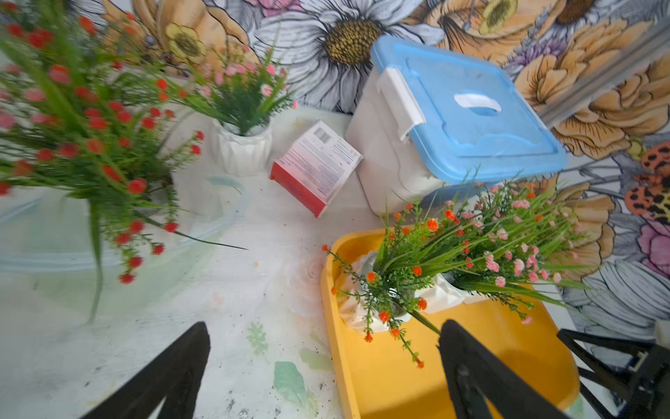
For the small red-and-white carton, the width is 10.0 centimetres.
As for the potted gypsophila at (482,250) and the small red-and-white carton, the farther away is the small red-and-white carton.
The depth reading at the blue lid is 34.1 centimetres.
